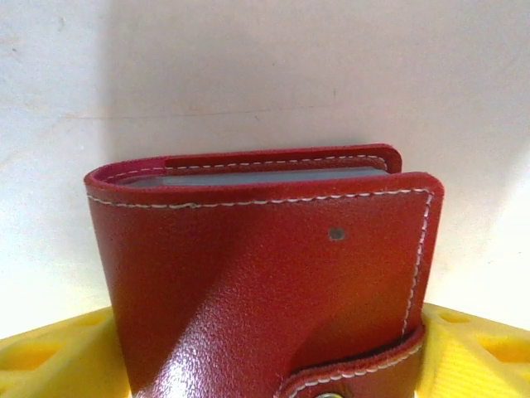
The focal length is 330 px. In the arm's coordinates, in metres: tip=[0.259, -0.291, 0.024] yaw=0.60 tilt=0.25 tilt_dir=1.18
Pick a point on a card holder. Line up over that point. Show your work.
Card holder: pixel (265, 283)
Spot straight below the gripper: (270, 319)
Offset right in the image ≈ -0.006 m
Offset up in the image ≈ 0.027 m
Image right, in the arm's axes = (cos(yaw), sin(yaw)) = (cos(0.60), sin(0.60)) = (0.825, 0.565)
Image up, in the arm's axes = (-sin(yaw), cos(yaw)) = (-0.565, 0.825)
Move = offset right × image right + offset up × image up = -0.006 × (0.825, 0.565) + 0.027 × (-0.565, 0.825) = (-0.020, 0.019) m
Target = tip + move = (0.259, -0.291) + (-0.020, 0.019) = (0.239, -0.272) m
Length of the move = √((-0.020)² + 0.019²) = 0.028 m
Lined up before moving (within 0.02 m)? 0.028 ≥ 0.02, so no
